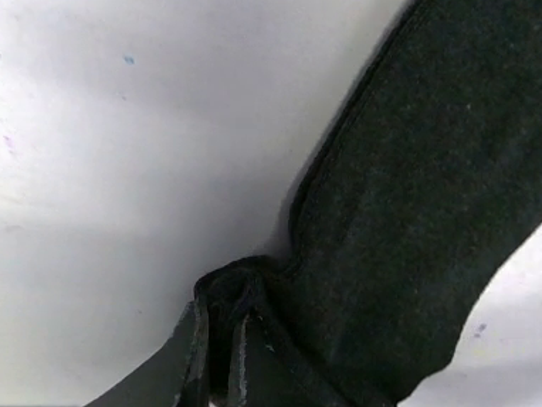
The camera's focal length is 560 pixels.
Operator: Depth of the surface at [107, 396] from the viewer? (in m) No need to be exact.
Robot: 0.08
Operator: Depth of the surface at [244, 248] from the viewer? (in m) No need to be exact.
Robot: 0.15
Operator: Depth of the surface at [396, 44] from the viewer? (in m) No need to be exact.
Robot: 0.14
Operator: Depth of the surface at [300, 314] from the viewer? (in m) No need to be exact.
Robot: 0.17
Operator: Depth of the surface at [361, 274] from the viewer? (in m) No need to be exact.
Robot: 0.17
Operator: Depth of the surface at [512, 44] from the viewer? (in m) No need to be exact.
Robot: 0.15
